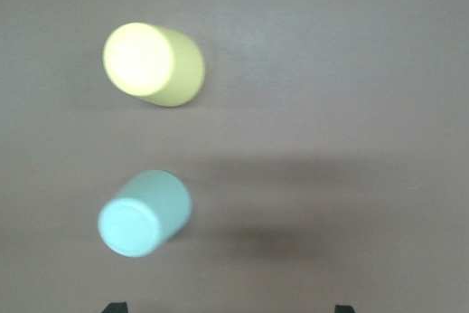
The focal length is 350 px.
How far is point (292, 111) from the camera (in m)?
0.363
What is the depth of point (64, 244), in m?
0.410
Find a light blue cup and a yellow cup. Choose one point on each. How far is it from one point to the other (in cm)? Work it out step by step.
Light blue cup: at (150, 209), depth ≈ 31.4 cm
Yellow cup: at (154, 62), depth ≈ 27.7 cm
Gap across the image ≈ 12.0 cm
Depth gap = 31.4 − 27.7 = 3.7 cm
Straight-line distance = √(gap across the image² + depth gap²) = √(12.0² + 3.7²) = 12.6 cm
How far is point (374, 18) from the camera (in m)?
0.339
